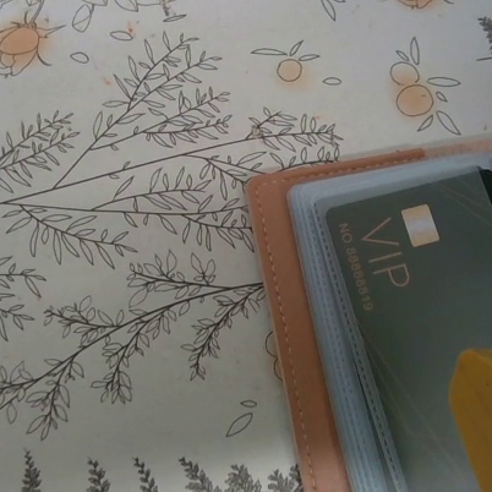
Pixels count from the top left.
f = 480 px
### What's the fingertip-to-target distance if the target is the dark grey plastic card at (433, 296)? Round it. Tell me briefly.
7 cm.

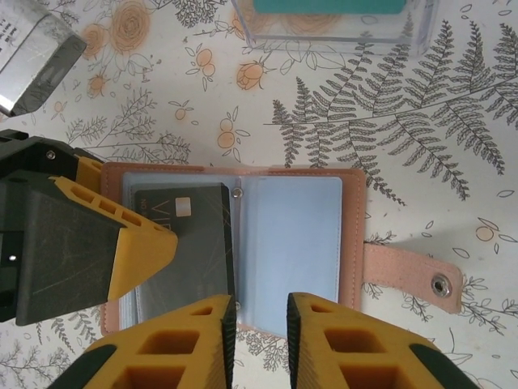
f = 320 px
### What's the fingertip-to-target distance if the target is the dark matte card at (202, 243)? Round it. Tell me briefly.
10 cm.

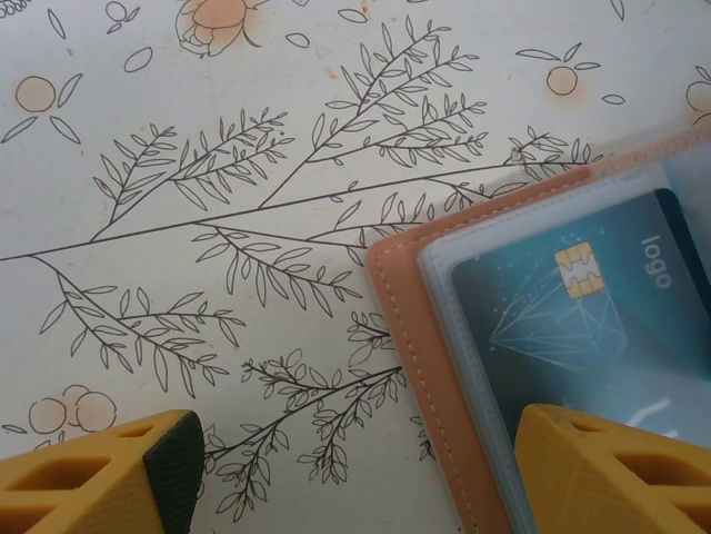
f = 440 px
### What's the fingertip-to-target distance if the target is the teal-blue credit card at (578, 312)? Round it. Tell me briefly.
5 cm.

